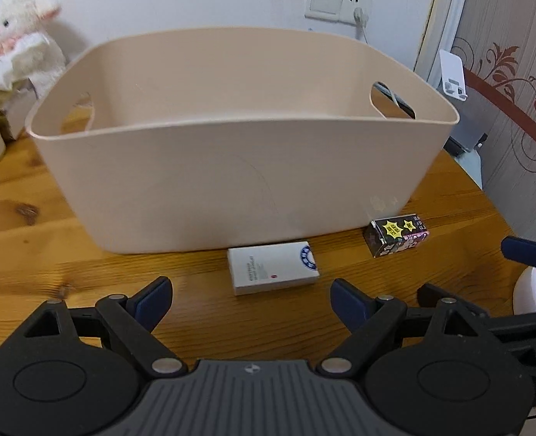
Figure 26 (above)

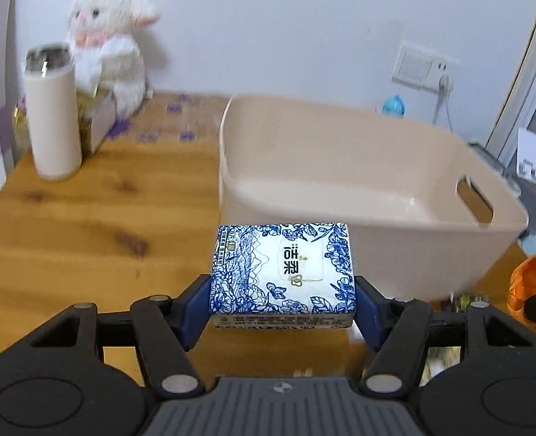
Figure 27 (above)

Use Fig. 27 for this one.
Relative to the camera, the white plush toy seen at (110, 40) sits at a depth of 434 millimetres.
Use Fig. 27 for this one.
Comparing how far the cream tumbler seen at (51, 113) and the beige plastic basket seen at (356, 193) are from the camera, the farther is the beige plastic basket.
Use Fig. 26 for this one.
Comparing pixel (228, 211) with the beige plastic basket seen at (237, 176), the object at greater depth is pixel (228, 211).
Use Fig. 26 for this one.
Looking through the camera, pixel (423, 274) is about 222 millimetres away.
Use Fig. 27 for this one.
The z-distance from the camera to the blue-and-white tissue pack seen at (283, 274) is 138 millimetres.
